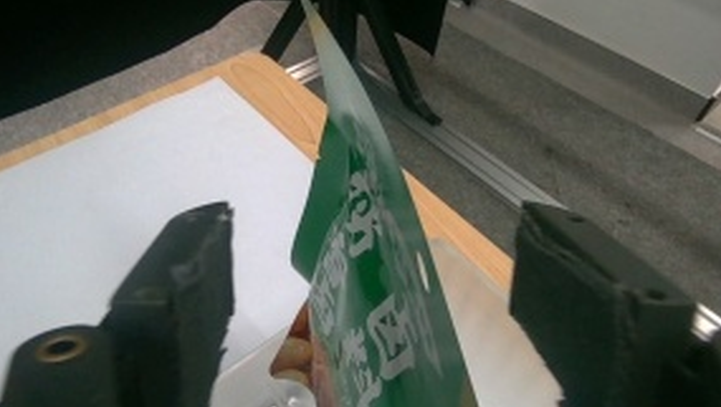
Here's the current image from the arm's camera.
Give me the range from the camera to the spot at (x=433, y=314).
4.1 in.
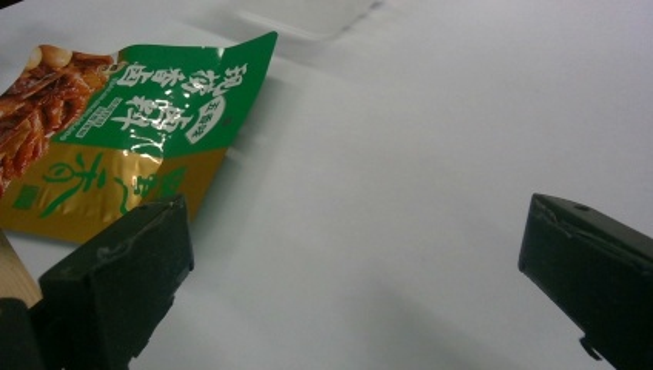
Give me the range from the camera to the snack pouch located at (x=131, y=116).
8.5 in.
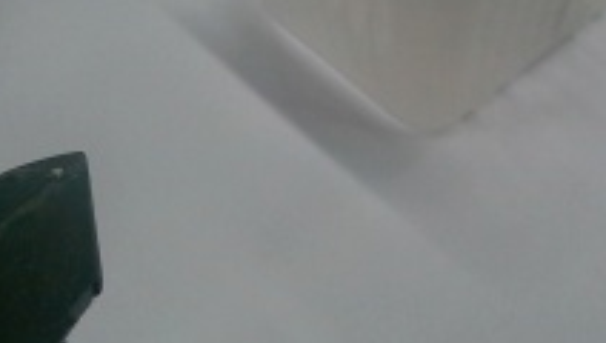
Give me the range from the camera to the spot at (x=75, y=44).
13.2 in.
